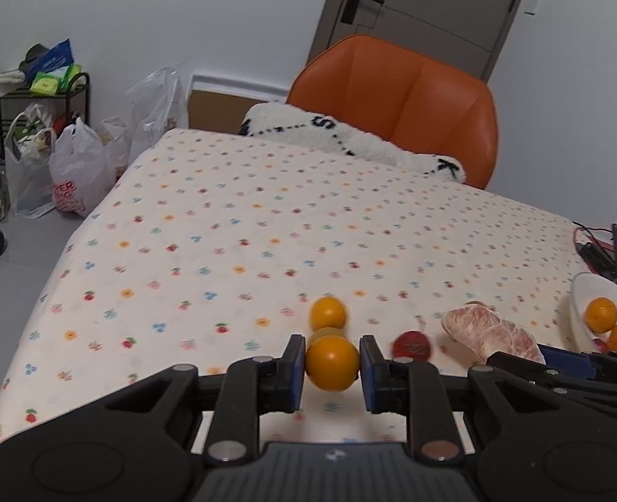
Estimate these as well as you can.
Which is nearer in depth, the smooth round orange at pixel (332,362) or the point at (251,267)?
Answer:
the smooth round orange at pixel (332,362)
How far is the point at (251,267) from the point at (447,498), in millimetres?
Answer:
224 millimetres
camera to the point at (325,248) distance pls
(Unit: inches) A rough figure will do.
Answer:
12 inches
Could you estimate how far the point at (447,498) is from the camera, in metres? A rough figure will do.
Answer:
0.04 metres
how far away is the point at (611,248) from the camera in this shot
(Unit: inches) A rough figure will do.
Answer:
21 inches
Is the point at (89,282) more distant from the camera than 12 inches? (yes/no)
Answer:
no
